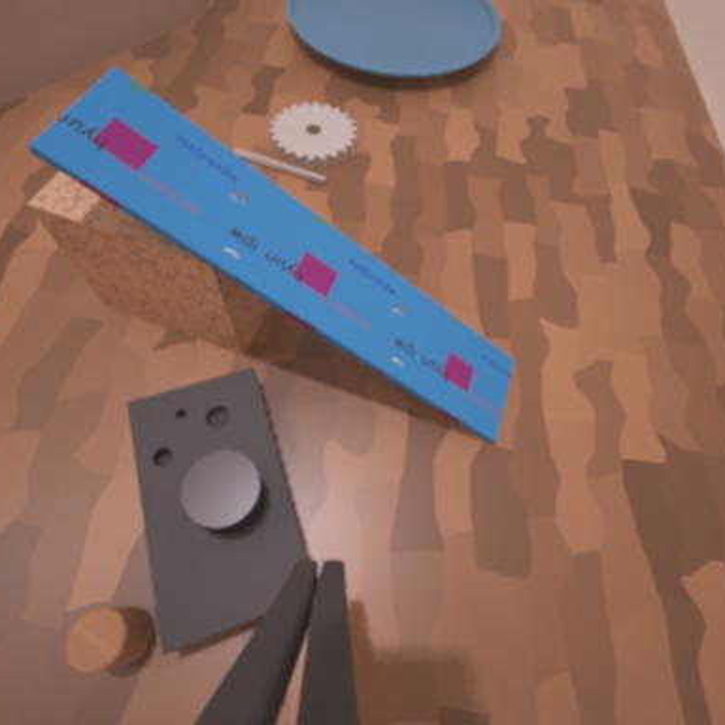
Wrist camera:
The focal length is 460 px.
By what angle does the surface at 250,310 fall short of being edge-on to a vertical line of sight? 0°
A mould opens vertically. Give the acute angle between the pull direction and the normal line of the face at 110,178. 28°
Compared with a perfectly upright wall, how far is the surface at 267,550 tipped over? 90°
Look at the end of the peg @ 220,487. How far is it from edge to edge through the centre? 28 mm
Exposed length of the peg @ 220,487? 19 mm
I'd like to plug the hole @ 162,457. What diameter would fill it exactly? 8 mm
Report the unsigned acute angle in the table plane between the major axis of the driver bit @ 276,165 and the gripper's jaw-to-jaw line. 19°
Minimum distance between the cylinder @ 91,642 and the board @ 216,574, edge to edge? 7 mm
